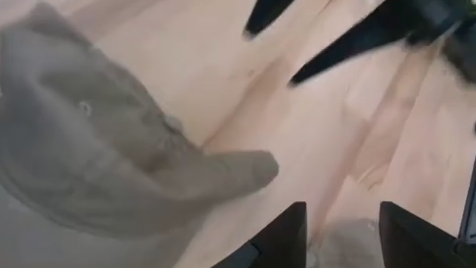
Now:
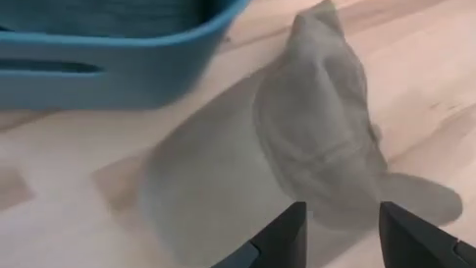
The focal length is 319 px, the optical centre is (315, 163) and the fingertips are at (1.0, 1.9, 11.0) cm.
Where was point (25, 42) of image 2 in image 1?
out of view
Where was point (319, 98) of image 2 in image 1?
[49, 119]
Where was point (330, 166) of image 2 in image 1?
[93, 182]
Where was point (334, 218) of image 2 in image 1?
[132, 228]
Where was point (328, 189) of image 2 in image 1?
[103, 205]
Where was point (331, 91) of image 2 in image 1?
[60, 107]
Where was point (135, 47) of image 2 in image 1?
out of view
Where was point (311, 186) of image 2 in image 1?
[83, 208]
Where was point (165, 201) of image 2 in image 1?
out of view
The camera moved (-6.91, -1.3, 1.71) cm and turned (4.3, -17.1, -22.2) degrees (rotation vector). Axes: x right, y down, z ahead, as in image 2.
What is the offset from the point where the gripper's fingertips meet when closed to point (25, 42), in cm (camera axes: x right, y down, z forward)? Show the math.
In image 1: out of view, so can't triangulate
Estimated depth ≈ 10.3 cm
Right of the camera = (x − centre x) × depth ÷ focal length = (25 − 315) × 10.3 ÷ 319 = -9.4 cm
Down from the camera = (y − centre y) × depth ÷ focal length = (42 − 163) × 10.3 ÷ 319 = -3.9 cm
From the fingertips = (right, down, depth) − fingertips = (-9.4, -3.9, 10.3) − (1.0, 1.9, 11.0) = (-10.4, -5.8, -0.7) cm
Is that point where the fingertips would close? no
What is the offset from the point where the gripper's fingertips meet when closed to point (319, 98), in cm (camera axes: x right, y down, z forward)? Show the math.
In image 1: (49, 119)
Lens distortion: small
Without the rotation = (49, 119) rotated by (-4.3, 17.1, 22.2) degrees = (206, 84)
Parallax in x = 206 − 319 = -113 px
Pixels from centre = 206 − 315 = -109 px
Depth = (focal length × move right − pixels from centre × move ahead) ÷ parallax = (319 × (-6.91) − (-109) × 1.71) ÷ (-113) = (-2204.29 − (-186.39)) ÷ (-113) = -2017.9 ÷ (-113) = 17.9 cm
Right of the camera = (x − centre x) × depth ÷ focal length = (319 − 315) × 17.9 ÷ 319 = 0.2 cm
Down from the camera = (y − centre y) × depth ÷ focal length = (98 − 163) × 17.9 ÷ 319 = -3.6 cm
From the fingertips = (right, down, depth) − fingertips = (0.2, -3.6, 17.9) − (1.0, 1.9, 11.0) = (-0.8, -5.5, 6.9) cm
Is that point where the fingertips would close? no
